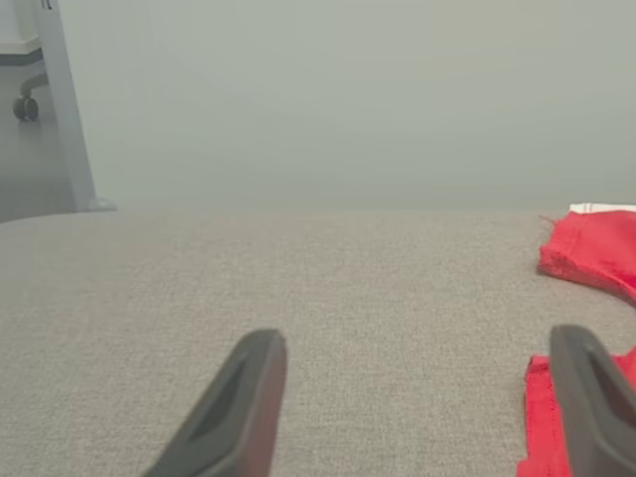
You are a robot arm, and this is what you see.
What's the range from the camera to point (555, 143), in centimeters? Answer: I'd estimate 83.7 centimeters.
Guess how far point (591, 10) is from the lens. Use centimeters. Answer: It's roughly 76.8 centimeters from the lens.
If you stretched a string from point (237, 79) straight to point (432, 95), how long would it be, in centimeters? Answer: Approximately 23.7 centimeters.
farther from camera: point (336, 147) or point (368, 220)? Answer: Point (336, 147) lies farther out.
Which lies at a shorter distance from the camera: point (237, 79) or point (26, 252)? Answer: Should be point (26, 252).
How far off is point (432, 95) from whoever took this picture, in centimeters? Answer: 82.9 centimeters from the camera.
